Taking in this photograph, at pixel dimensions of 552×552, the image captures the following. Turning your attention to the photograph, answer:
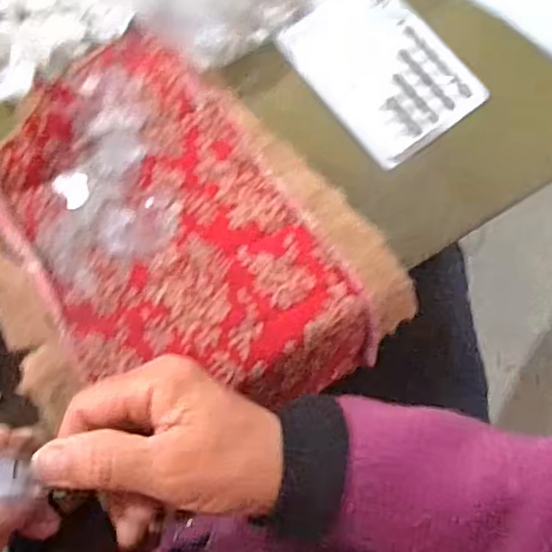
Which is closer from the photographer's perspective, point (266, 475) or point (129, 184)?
point (266, 475)

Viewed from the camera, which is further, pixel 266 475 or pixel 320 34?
pixel 320 34

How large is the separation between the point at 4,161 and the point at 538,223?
102.4 cm

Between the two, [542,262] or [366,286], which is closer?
[366,286]

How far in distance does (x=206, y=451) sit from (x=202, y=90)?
25.9cm

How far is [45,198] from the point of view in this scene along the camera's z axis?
1.354 ft

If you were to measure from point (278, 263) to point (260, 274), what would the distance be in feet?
0.045

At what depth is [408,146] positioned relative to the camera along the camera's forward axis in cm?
44.8

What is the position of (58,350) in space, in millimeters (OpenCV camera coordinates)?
(-131, 44, 378)

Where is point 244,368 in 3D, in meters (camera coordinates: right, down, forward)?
(-0.021, 0.058, 0.407)

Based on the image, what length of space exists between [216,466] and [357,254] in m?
0.185

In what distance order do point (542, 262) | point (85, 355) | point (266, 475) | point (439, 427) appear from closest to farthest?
point (266, 475) < point (439, 427) < point (85, 355) < point (542, 262)

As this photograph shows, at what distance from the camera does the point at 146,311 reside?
16.05 inches

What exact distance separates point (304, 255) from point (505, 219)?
2.897 ft

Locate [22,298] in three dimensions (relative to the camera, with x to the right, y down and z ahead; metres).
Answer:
(-0.155, 0.013, 0.381)

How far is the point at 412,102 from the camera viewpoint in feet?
1.476

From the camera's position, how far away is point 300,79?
45.3cm

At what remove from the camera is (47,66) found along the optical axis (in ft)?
1.414

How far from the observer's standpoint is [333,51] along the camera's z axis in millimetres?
456

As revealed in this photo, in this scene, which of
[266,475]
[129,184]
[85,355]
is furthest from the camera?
[129,184]

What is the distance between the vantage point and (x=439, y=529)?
1.003ft

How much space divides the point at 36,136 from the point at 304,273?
0.201 metres

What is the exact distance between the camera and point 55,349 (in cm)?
37.8
